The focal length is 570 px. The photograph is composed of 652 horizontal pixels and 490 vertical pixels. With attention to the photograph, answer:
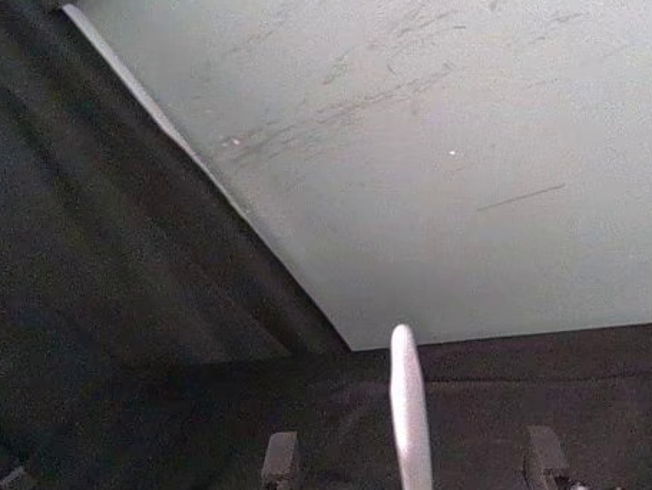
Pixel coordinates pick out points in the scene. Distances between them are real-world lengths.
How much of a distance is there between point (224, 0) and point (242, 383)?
48.0 centimetres

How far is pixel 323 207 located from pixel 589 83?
44.3 cm

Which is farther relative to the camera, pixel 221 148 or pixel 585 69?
pixel 221 148

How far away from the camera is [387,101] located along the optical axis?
0.71m

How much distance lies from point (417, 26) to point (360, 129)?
17.2 cm

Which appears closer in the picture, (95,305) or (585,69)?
(585,69)

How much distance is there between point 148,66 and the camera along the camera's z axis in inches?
34.69

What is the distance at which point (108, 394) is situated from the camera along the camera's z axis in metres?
0.89

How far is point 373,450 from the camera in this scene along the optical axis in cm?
43.4

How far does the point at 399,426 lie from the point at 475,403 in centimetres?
24.5

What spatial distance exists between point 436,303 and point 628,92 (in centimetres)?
45.8

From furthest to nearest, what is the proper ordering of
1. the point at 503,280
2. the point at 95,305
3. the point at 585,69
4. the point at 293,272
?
the point at 293,272 → the point at 95,305 → the point at 503,280 → the point at 585,69

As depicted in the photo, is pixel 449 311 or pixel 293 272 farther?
pixel 293 272

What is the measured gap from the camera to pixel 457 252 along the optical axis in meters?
0.82

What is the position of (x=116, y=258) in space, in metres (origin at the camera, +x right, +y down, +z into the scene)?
(-0.336, 0.022, 0.942)

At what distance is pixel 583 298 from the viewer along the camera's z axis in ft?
2.51

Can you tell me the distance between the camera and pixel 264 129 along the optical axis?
0.85m

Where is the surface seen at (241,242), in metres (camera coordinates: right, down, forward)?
(-0.142, -0.004, 0.976)

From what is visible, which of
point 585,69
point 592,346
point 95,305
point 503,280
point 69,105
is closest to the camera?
point 592,346

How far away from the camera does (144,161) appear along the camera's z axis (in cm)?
92.1

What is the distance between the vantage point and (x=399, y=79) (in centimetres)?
68.5

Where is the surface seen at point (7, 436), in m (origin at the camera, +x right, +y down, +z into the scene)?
(-0.468, 0.283, 0.872)

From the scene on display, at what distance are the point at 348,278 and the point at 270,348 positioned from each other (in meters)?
0.21
